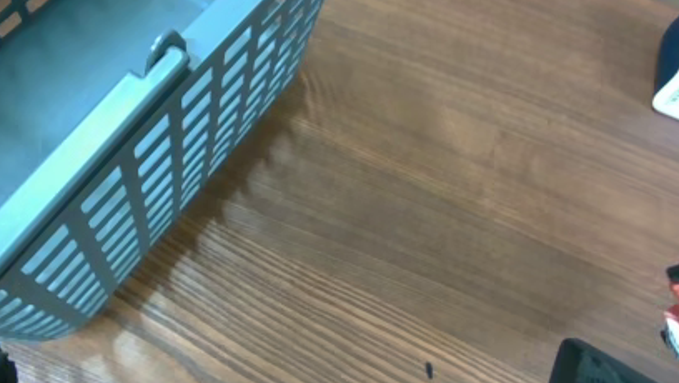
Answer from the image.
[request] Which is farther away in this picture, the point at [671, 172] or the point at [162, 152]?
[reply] point at [671, 172]
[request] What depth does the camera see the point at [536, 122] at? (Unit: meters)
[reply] 0.585
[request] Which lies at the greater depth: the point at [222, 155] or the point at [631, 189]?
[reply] point at [631, 189]
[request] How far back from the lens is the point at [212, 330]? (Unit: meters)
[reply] 0.429
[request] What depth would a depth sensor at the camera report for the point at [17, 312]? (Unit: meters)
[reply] 0.246
